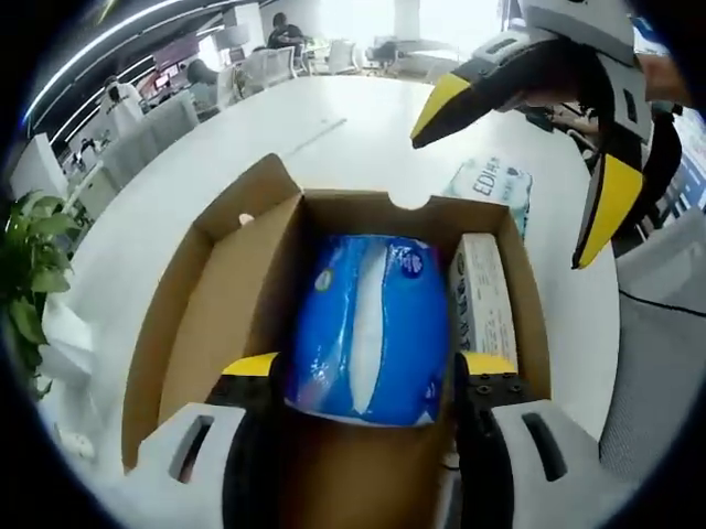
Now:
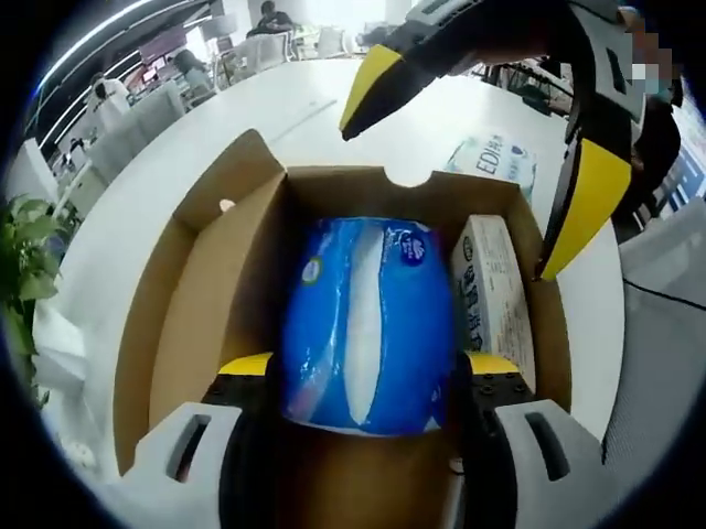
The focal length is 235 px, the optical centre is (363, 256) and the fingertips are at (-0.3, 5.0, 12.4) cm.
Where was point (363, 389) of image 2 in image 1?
[365, 384]
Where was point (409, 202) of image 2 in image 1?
[410, 222]
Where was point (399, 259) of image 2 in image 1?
[400, 272]
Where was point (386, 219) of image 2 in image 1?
[390, 237]
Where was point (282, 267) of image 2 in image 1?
[297, 276]
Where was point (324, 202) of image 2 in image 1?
[336, 220]
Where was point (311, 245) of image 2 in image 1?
[323, 257]
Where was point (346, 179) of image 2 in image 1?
[356, 201]
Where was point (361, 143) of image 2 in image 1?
[370, 163]
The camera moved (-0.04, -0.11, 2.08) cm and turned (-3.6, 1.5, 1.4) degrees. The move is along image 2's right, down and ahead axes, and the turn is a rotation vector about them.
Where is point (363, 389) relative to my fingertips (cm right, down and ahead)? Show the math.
Match in image 1: (365, 384)
Lens distortion: large, but it mostly cancels out here
Without the rotation = (365, 384) rotated by (3.6, -1.5, -1.4) degrees = (362, 365)
Shift in y = 365 - 389 = -24 px
Pixels from centre = 365 - 256 = 109 px
Depth = (focal length * move down - pixels from centre * move ahead) / shift = (235 * (-0.11) - 109 * 2.08) / (-24) = (-25.85 - 226.72) / (-24) = -252.57 / (-24) = 10.5 cm
Right of the camera: about 0.0 cm
Down from the camera: about 6.8 cm
From the fingertips = (right, down, depth) - fingertips = (0.0, 6.8, 10.5) - (-0.3, 5.0, 12.4) = (0.3, 1.8, -1.9) cm
Would closing now pinch that exact spot? maybe
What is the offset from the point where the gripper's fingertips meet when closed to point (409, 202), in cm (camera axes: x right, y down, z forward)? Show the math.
Match in image 1: (410, 222)
Lens distortion: small
Without the rotation = (410, 222) rotated by (3.6, -1.5, -1.4) degrees = (403, 206)
Shift in x = 403 - 409 = -6 px, too small to triangulate
Estimated depth: about 14.2 cm
Right of the camera: about 2.9 cm
Down from the camera: about -3.4 cm
From the fingertips = (right, down, depth) - fingertips = (2.9, -3.4, 14.2) - (-0.3, 5.0, 12.4) = (3.2, -8.4, 1.8) cm
Would closing now pinch that exact spot? no
